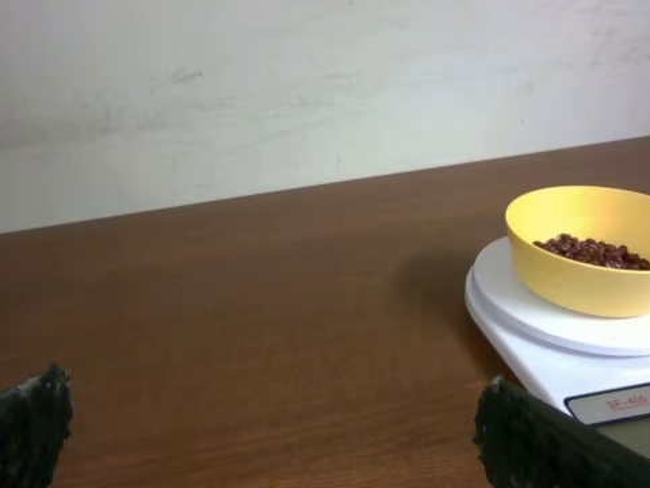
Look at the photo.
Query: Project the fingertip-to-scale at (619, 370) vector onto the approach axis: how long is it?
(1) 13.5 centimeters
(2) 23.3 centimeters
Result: (1)
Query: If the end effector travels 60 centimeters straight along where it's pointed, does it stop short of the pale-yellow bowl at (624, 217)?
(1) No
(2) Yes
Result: (1)
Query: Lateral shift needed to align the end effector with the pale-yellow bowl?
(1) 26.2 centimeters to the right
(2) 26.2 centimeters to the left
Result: (1)
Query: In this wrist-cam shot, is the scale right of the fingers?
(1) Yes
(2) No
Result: (1)
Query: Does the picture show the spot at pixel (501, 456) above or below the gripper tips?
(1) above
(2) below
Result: (2)
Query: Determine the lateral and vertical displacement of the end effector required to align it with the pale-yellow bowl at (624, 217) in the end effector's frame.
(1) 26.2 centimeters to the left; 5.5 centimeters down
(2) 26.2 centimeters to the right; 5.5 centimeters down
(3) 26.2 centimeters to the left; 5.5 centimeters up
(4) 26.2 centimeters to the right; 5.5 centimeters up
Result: (2)
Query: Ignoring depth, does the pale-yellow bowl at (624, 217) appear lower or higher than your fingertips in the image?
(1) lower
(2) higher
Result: (2)
